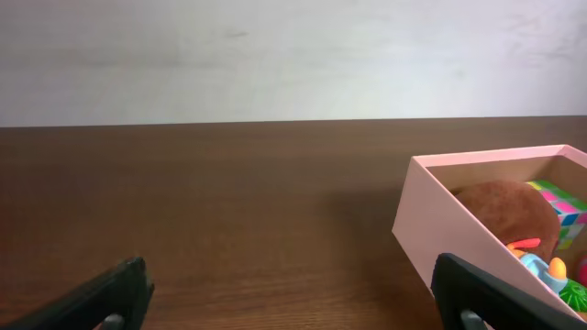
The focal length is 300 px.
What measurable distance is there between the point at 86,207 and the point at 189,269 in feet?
0.619

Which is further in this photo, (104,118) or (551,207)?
(104,118)

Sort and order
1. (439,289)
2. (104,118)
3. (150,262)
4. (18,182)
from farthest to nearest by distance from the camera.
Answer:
1. (104,118)
2. (18,182)
3. (150,262)
4. (439,289)

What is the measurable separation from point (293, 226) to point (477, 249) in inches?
7.64

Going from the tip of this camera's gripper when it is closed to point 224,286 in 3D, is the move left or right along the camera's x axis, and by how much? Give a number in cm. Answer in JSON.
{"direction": "left", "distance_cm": 6.6}

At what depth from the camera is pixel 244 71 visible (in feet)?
1.849

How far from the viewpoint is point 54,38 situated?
509 mm

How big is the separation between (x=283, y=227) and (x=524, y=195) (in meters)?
0.251

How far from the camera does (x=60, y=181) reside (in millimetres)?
431

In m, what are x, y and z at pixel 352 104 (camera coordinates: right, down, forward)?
(0.120, -0.127, 0.616)

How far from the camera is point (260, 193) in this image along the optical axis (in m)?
0.411

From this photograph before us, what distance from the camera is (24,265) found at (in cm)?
30.4

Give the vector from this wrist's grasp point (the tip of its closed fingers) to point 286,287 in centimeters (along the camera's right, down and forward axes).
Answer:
(-0.6, 8.3, 18.9)

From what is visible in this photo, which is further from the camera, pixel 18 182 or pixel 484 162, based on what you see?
pixel 18 182

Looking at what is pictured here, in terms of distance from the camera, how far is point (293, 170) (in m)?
0.462

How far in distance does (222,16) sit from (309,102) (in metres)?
0.223

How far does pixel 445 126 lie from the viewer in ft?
1.994

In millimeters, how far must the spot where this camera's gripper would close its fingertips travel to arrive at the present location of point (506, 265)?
171

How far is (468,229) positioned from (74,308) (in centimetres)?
24.5

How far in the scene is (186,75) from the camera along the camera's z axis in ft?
1.838

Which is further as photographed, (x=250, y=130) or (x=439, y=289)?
(x=250, y=130)

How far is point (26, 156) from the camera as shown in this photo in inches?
19.38

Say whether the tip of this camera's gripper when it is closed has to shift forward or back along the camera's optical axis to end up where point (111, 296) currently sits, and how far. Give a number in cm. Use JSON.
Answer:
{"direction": "back", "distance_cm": 1.9}

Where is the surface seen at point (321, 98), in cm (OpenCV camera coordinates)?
(5.5, -13.6, 60.4)

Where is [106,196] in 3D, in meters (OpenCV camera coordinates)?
(-0.255, 0.042, 0.402)

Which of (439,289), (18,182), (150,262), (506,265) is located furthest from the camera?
(18,182)

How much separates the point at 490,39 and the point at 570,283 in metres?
0.493
